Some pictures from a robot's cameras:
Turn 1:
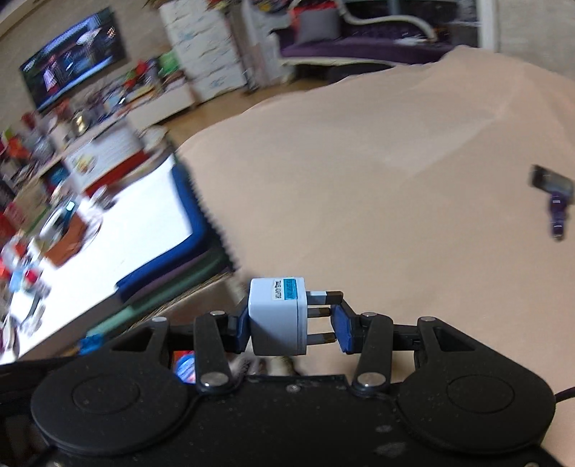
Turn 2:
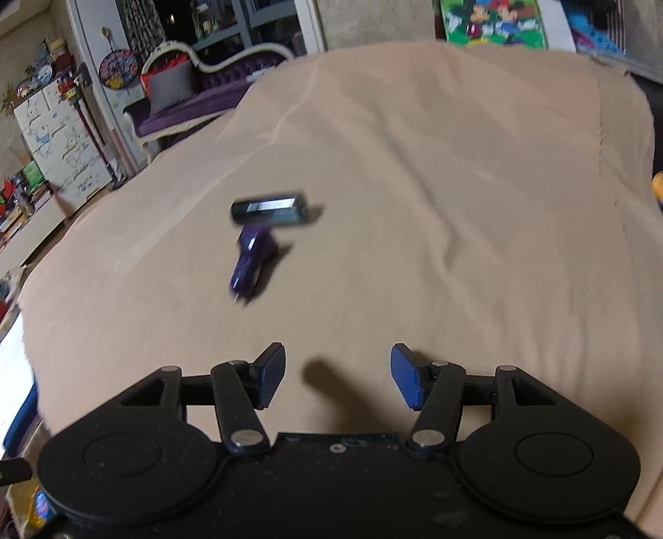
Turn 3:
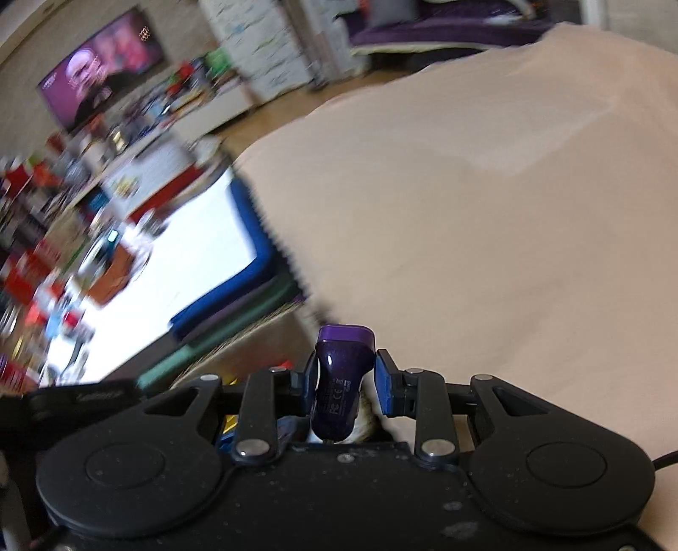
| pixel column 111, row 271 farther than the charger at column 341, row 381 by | 47 cm |
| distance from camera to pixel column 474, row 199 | 29 cm |
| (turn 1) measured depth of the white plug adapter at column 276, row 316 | 11 cm |
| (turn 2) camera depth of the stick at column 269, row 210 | 26 cm |
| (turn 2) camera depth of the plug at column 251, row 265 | 22 cm |
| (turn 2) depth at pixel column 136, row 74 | 172 cm |
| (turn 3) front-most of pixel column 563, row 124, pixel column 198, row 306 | Pixel column 563, row 124 |
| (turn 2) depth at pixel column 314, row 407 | 16 cm |
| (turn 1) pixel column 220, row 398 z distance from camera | 5 cm |
